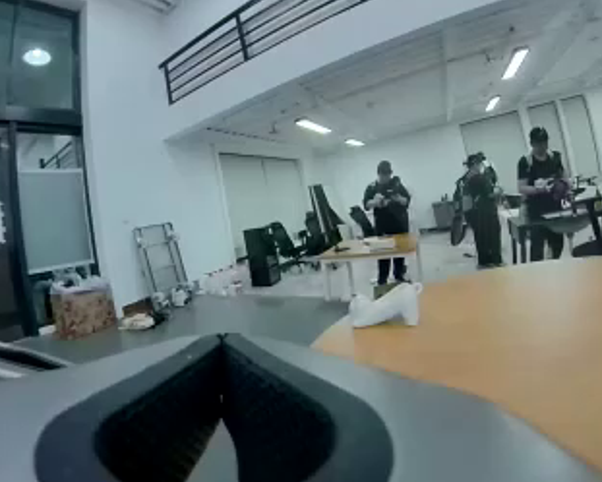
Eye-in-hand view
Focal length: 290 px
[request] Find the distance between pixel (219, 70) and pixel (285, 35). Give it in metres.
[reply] I'd say 1.029 metres.
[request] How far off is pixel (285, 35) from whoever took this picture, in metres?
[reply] The depth is 2.800 metres.
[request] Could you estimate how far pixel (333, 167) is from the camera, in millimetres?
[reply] Roughly 6956 millimetres.
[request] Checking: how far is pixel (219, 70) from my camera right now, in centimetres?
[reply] Maybe 327.5 centimetres.
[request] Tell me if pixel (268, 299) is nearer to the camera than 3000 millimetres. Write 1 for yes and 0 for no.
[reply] 0
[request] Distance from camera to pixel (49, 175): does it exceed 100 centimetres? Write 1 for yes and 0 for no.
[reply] 1
